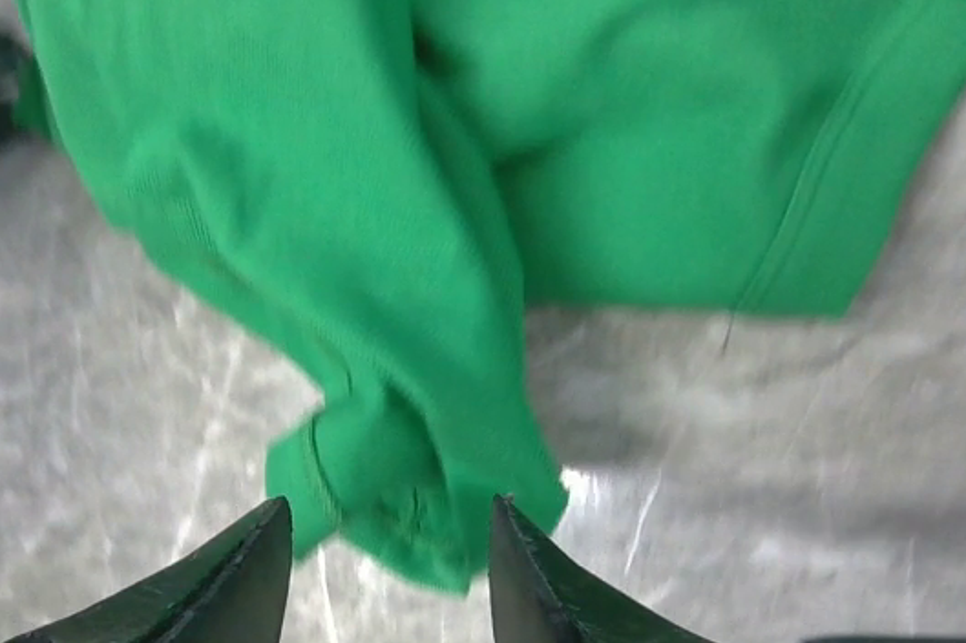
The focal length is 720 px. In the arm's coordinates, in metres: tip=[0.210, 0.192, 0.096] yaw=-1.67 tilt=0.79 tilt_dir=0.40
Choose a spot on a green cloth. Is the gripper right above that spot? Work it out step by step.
Green cloth: pixel (371, 174)
Spot straight below the gripper: (436, 490)
Error right in the picture: about -0.020 m
Error up in the picture: about 0.073 m
Picture right, in the arm's axes = (cos(yaw), sin(yaw)) = (cos(-1.67), sin(-1.67)) = (-0.099, -0.995)
Picture up, in the arm's axes = (-sin(yaw), cos(yaw)) = (0.995, -0.099)
Move = error right * picture right + error up * picture up = -0.020 * (-0.099, -0.995) + 0.073 * (0.995, -0.099) = (0.075, 0.013) m
New position = tip + move = (0.210, 0.192) + (0.075, 0.013) = (0.285, 0.205) m
Distance to move = sqrt(0.075^2 + 0.013^2) = 0.076 m
Lined up (within 0.02 m)? 0.076 >= 0.02, so no
